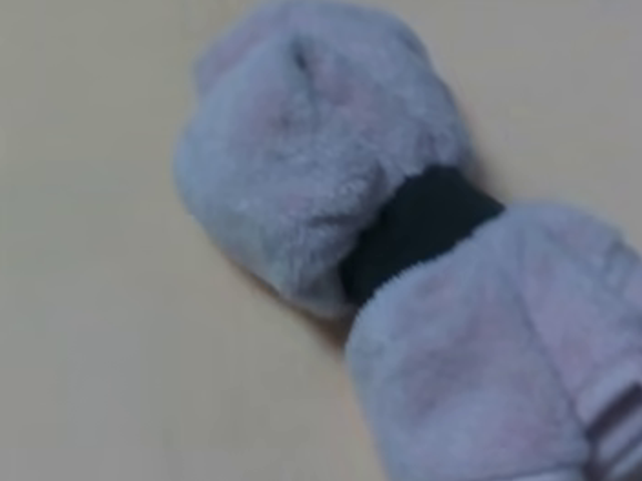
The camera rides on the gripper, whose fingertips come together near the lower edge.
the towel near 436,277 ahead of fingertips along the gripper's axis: 0.182 meters
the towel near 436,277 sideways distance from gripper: right by 0.074 meters
